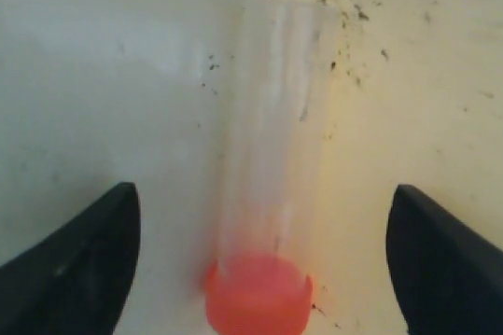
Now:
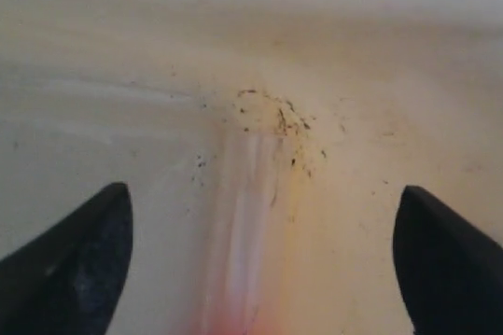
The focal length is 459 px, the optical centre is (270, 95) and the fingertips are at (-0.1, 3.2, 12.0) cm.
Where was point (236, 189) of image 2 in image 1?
[256, 98]
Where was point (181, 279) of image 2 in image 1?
[189, 209]
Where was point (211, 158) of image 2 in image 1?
[225, 57]
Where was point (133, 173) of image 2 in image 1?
[124, 78]
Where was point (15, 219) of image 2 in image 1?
out of view
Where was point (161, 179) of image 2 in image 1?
[161, 86]
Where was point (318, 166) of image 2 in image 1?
[374, 72]
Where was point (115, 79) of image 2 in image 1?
out of view
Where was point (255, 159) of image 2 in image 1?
[280, 59]
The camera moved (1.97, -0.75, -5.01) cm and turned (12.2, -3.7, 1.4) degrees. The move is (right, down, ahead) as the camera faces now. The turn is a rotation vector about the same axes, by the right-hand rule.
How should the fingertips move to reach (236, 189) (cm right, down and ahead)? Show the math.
Match in image 1: (256, 98)
Lens distortion: small
Without the rotation = (256, 98) rotated by (-12.2, 3.7, -1.4) degrees = (287, 197)
Disparity in x = 287 − 236 = 51 px
Pixels from centre = 287 − 270 = 17 px
Depth = (focal length × move right − pixels from centre × move ahead) ÷ disparity = (459 × 1.97 − 17 × (-5.01)) ÷ 51 = (904.23 − (-85.17)) ÷ 51 = 989.4 ÷ 51 = 19.4 cm
Right of the camera = (x − centre x) × depth ÷ focal length = (236 − 270) × 19.4 ÷ 459 = -1.4 cm
Down from the camera = (y − centre y) × depth ÷ focal length = (189 − 95) × 19.4 ÷ 459 = 4.0 cm
From the fingertips = (right, down, depth) − fingertips = (-1.4, 4.0, 19.4) − (-0.1, 3.2, 12.0) = (-1.3, 0.8, 7.4) cm
Is that point where the fingertips would close? no
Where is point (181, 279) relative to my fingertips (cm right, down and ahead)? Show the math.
Match in image 1: (189, 209)
Lens distortion: small
Without the rotation = (189, 209) rotated by (-12.2, 3.7, -1.4) degrees = (218, 320)
Disparity in y = 320 − 279 = 41 px
Pixels from centre = 320 − 95 = 225 px
Depth = (focal length × move down − pixels from centre × move ahead) ÷ disparity = (459 × (-0.75) − 225 × (-5.01)) ÷ 41 = (-344.25 − (-1127.25)) ÷ 41 = 783 ÷ 41 = 19.1 cm
Right of the camera = (x − centre x) × depth ÷ focal length = (181 − 270) × 19.1 ÷ 459 = -3.7 cm
Down from the camera = (y − centre y) × depth ÷ focal length = (279 − 95) × 19.1 ÷ 459 = 7.7 cm
From the fingertips = (right, down, depth) − fingertips = (-3.7, 7.7, 19.1) − (-0.1, 3.2, 12.0) = (-3.6, 4.5, 7.1) cm
Is that point where the fingertips would close? no
